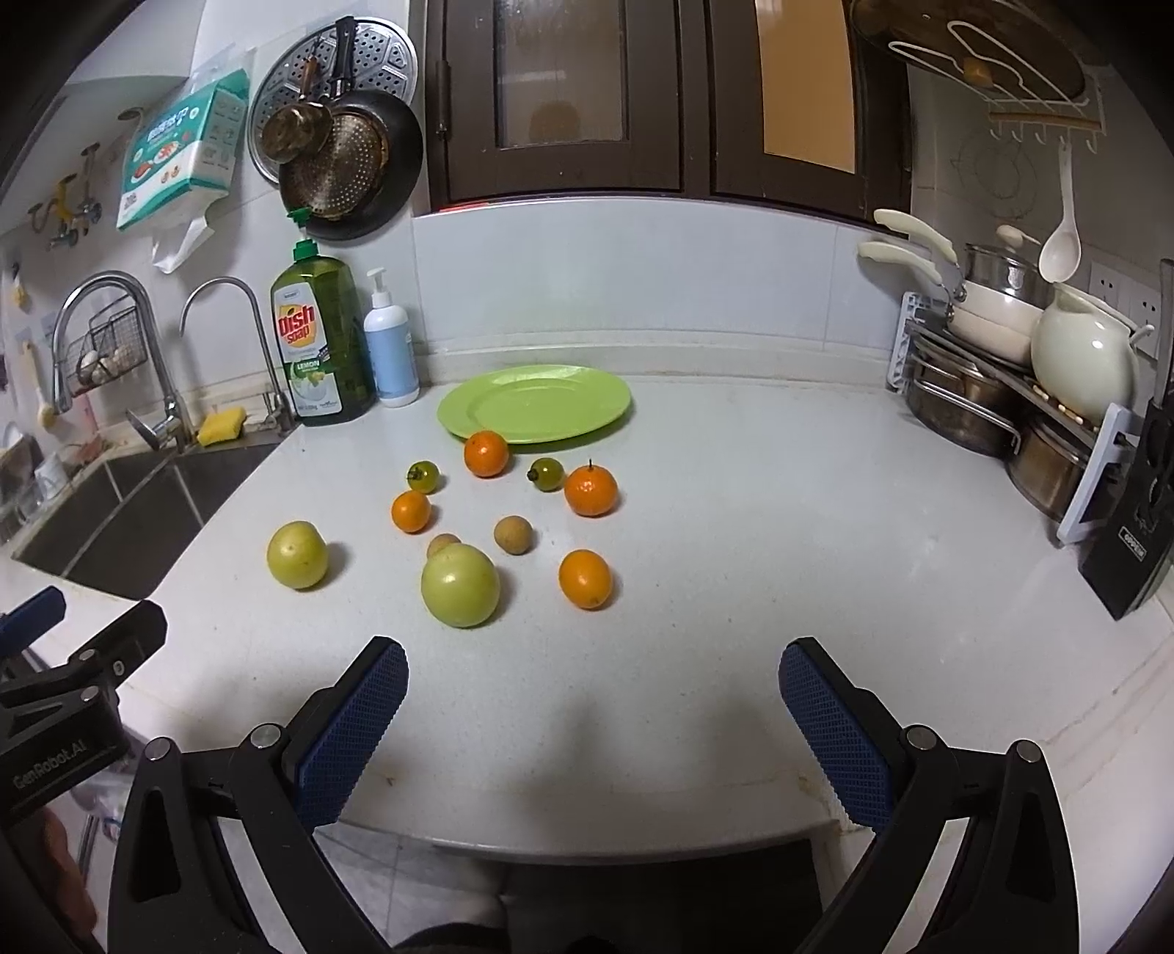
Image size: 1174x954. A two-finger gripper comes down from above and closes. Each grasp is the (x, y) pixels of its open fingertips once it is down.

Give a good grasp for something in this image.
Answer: [[448, 472], [528, 460]]

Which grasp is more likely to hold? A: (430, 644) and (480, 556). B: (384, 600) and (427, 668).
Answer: A

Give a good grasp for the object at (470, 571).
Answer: [[411, 613], [516, 583]]

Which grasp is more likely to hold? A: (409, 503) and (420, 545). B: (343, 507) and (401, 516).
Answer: A

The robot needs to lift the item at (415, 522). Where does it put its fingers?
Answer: [[382, 516], [448, 528]]

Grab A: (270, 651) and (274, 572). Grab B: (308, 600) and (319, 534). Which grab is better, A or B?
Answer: B

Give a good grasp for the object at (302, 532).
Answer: [[266, 575], [340, 559]]

